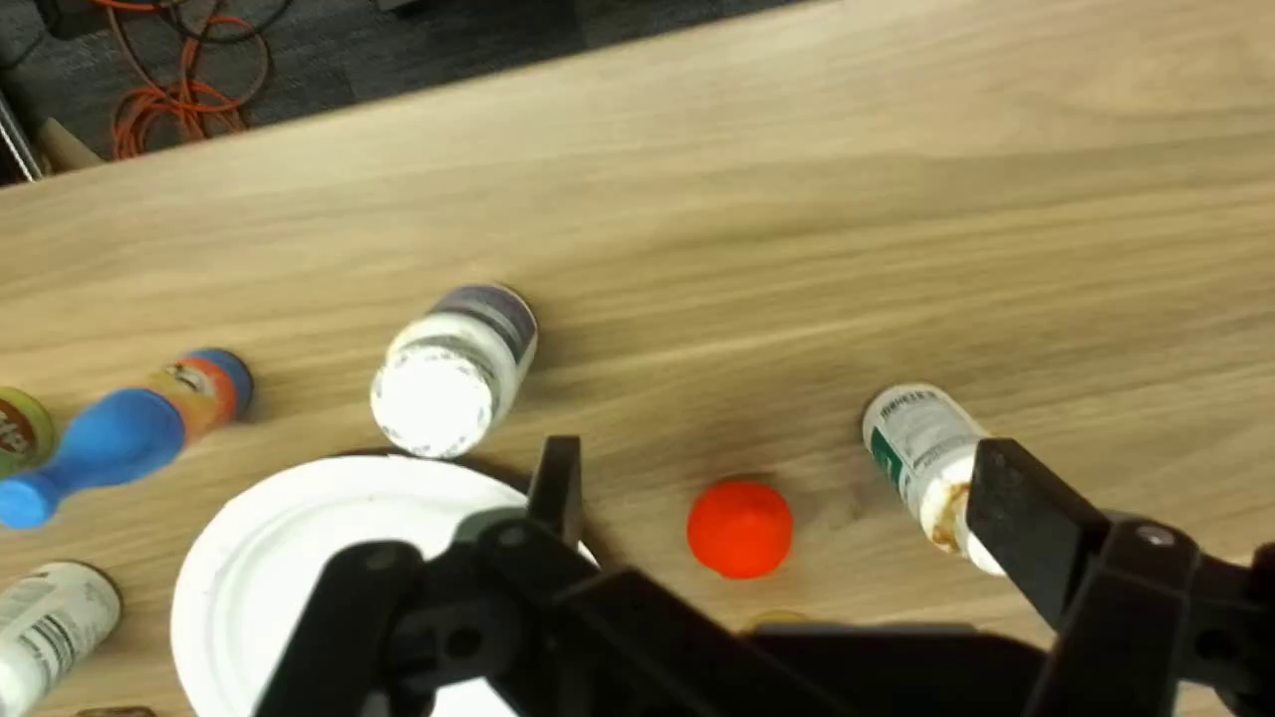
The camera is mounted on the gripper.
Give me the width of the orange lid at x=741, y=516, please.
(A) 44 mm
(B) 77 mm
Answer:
A
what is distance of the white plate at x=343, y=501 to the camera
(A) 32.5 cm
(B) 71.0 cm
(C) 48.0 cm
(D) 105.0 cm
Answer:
A
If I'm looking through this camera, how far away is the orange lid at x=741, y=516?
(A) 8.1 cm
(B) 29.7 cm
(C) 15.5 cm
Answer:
B
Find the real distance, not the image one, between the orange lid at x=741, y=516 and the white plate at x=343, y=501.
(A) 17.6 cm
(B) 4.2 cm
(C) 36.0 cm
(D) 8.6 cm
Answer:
A
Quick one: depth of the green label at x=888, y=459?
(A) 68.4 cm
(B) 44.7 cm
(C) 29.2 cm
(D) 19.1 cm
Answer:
C
